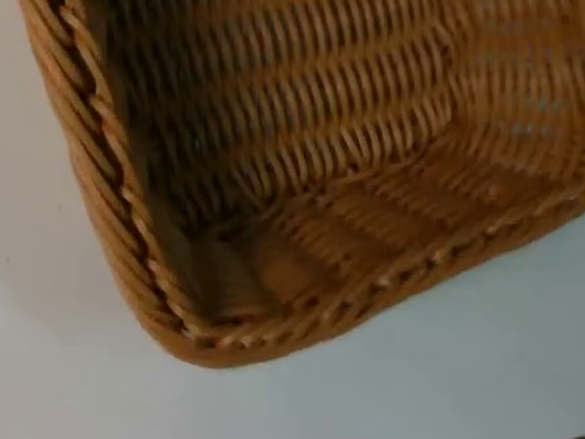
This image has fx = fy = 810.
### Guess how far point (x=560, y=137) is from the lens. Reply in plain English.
Somewhere near 319 millimeters.

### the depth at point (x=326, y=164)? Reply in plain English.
319 millimeters, roughly.

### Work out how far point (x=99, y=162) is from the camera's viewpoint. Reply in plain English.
Roughly 212 millimeters from the viewpoint.

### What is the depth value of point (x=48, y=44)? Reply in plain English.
It's roughly 206 millimeters from the lens.

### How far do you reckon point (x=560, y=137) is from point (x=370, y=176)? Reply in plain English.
They're about 75 millimeters apart.

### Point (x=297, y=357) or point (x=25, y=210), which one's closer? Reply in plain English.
Point (x=25, y=210) is closest.

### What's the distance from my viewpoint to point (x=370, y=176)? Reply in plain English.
Point (x=370, y=176) sits about 327 millimeters away.

